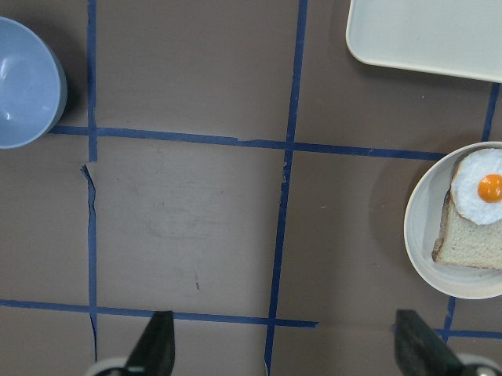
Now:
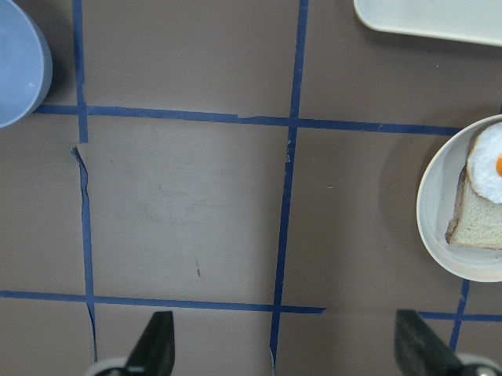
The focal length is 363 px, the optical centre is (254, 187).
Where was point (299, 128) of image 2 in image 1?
[294, 152]
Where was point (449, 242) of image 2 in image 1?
[435, 260]
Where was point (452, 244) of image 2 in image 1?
[438, 263]
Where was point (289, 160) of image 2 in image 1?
[285, 180]
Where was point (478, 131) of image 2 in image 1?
[461, 157]
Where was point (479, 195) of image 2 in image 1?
[463, 216]
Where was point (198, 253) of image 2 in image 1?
[197, 267]
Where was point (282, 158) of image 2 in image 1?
[279, 179]
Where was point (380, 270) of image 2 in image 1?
[370, 286]
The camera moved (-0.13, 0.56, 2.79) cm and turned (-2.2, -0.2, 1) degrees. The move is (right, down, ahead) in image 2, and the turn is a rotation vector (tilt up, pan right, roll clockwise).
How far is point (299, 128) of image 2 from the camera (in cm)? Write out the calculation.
In image 1: (294, 152)
Lens distortion: small
Corrected for the turn = (294, 152) rotated by (2.2, 0.2, -1) degrees = (295, 137)
Disparity in y = 137 - 128 = 9 px, too small to triangulate
Depth ≈ 42.0 cm
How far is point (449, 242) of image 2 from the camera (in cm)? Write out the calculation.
In image 1: (435, 260)
Lens distortion: small
Corrected for the turn = (435, 260) rotated by (2.2, 0.2, -1) degrees = (436, 243)
Disparity in x = 436 - 449 = -13 px
Pixels from centre = 436 - 254 = 182 px
Depth = (focal length · move right - pixels from centre · move ahead) / disparity = (363 · (-0.13) - 182 · 2.79) / (-13) = (-47.19 - 507.78) / (-13) = -554.97 / (-13) = 42.7 cm
